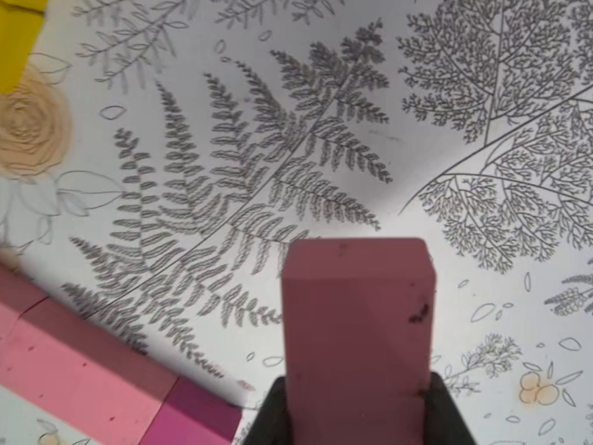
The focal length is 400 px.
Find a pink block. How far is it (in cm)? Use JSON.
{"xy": [358, 288], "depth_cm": 7.2}
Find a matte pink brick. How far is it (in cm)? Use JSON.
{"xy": [185, 442], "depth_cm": 15.3}
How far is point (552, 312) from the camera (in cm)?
16.1
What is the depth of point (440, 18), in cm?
14.2
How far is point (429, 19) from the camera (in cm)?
14.2
